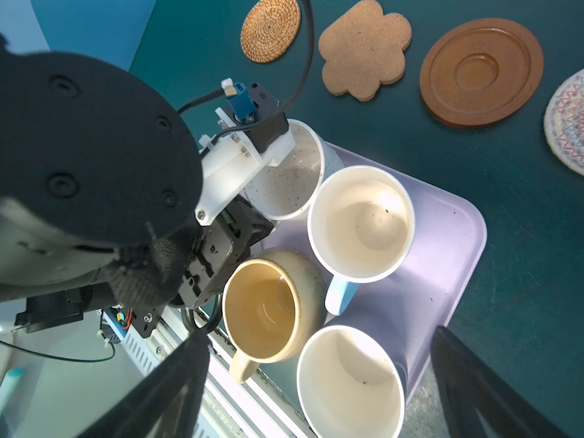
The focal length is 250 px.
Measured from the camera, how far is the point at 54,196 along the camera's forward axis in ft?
0.223

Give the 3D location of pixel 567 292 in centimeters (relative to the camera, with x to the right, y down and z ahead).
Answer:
(24.1, 6.1, 19.7)

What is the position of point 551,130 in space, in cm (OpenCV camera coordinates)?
(24.0, -7.6, 20.0)

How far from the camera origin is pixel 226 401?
1.169 ft

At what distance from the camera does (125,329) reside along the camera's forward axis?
45.9cm

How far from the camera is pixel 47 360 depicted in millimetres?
560

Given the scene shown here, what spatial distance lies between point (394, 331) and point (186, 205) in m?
0.248

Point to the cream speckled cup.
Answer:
(295,170)

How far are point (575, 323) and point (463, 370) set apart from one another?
23.0 centimetres

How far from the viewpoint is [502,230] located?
0.221 m

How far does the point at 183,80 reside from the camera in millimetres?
456

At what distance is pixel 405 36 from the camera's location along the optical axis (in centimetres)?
27.0

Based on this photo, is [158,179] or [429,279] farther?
[429,279]

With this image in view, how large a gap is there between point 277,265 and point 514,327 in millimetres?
224

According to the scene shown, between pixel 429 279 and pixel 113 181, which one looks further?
pixel 429 279

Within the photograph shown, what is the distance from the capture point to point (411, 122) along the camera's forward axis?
0.874ft

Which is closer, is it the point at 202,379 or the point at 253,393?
the point at 202,379

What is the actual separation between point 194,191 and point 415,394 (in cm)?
28.5
